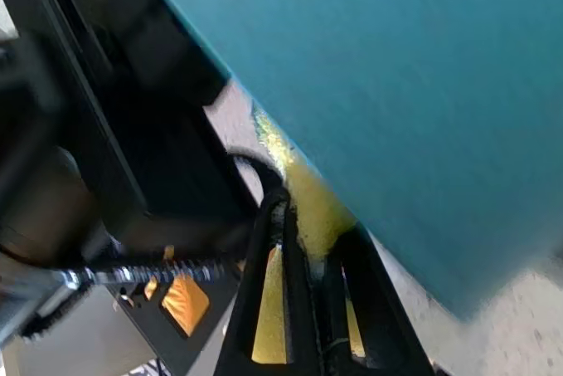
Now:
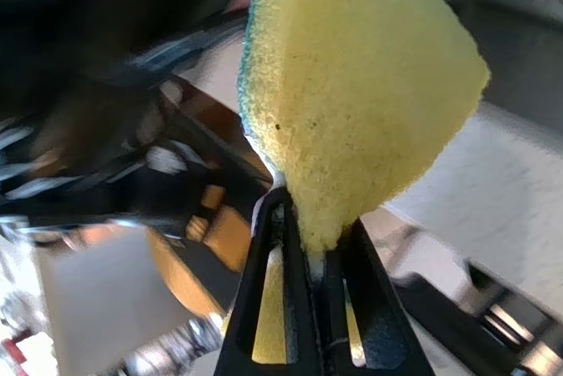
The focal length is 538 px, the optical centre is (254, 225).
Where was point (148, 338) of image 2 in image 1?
[112, 374]
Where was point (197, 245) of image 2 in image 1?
[151, 304]
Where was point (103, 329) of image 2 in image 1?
[64, 363]
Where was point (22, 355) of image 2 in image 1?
out of view
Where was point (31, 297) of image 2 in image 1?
out of view
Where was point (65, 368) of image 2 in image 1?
out of view
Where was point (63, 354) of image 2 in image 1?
out of view
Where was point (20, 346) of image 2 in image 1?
out of view
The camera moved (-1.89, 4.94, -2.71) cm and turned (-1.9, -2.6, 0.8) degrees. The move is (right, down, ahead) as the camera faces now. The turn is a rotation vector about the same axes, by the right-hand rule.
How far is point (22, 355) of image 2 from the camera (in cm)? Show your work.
Same point in image 1: out of view, so can't triangulate
Depth by eye: about 165.7 cm
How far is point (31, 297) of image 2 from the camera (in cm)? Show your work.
Same point in image 1: out of view, so can't triangulate
Depth by eye: about 159.0 cm
